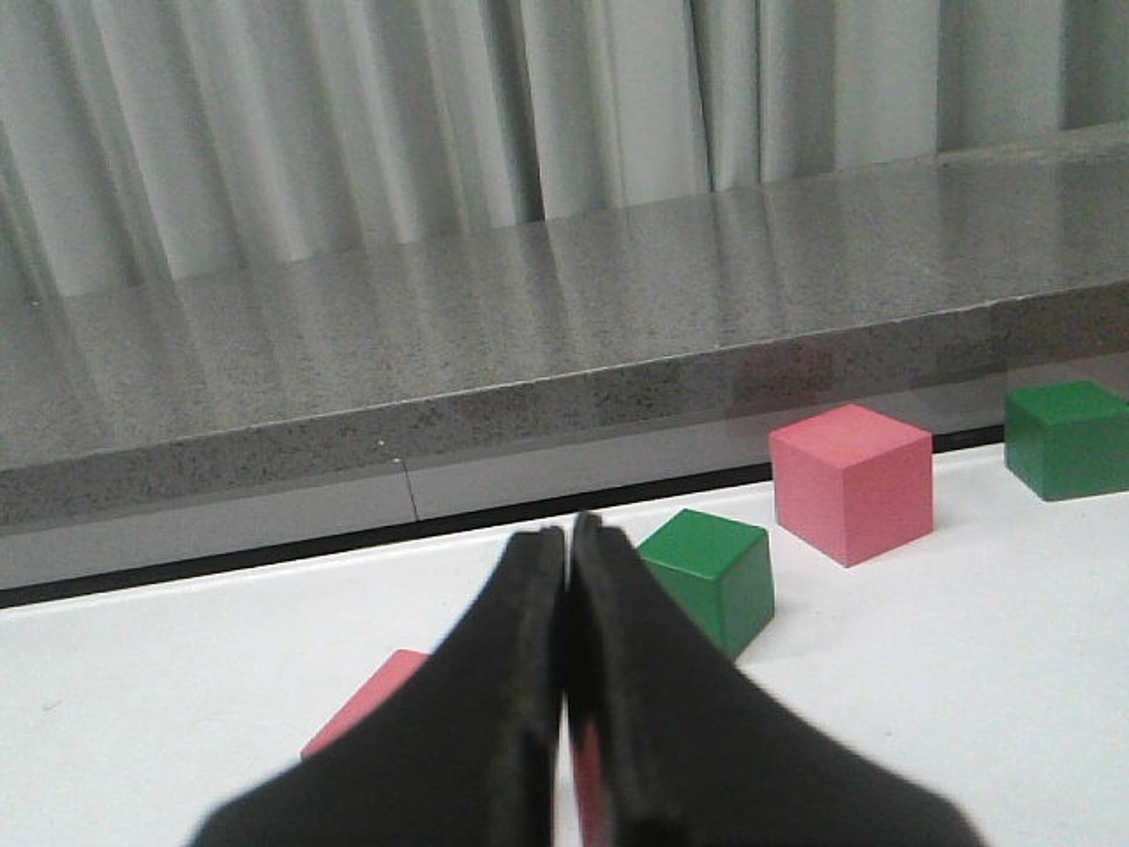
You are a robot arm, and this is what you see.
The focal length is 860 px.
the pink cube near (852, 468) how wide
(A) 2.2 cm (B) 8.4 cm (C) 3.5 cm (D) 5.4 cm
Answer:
B
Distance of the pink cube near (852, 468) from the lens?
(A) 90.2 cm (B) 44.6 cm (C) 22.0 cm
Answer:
B
